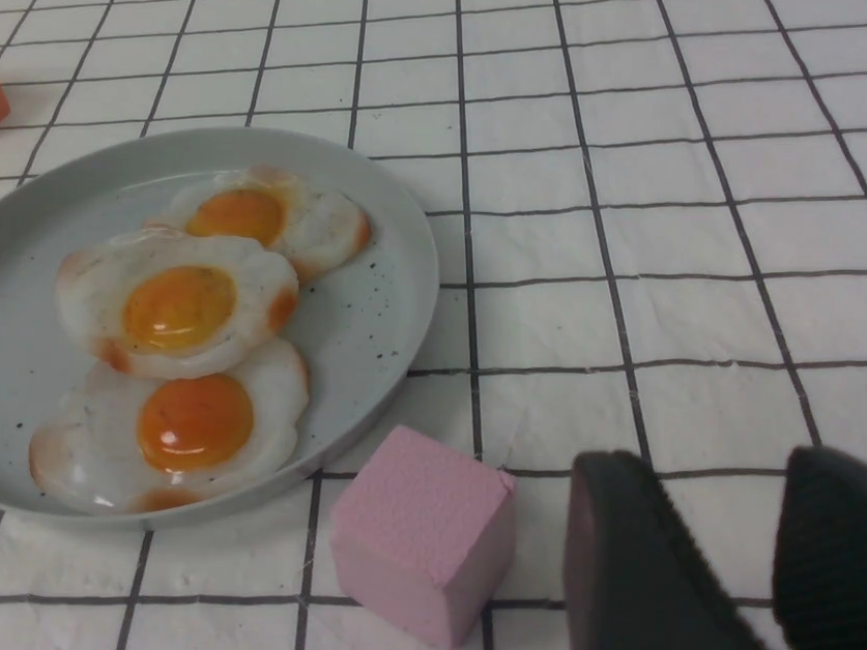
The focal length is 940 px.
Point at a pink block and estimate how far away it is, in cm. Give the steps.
Location: (424, 508)
Edges: (377, 614), (467, 455)
Apparent size = √((467 − 377)² + (614 − 455)²) = 183 px
Physical size ≈ 4.8 cm
Depth = focal length × physical size ÷ apparent size = 940 × 4.8 ÷ 183 = 24.7 cm
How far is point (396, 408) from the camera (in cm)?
29.8
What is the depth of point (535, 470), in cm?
27.3
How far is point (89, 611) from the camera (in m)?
0.26
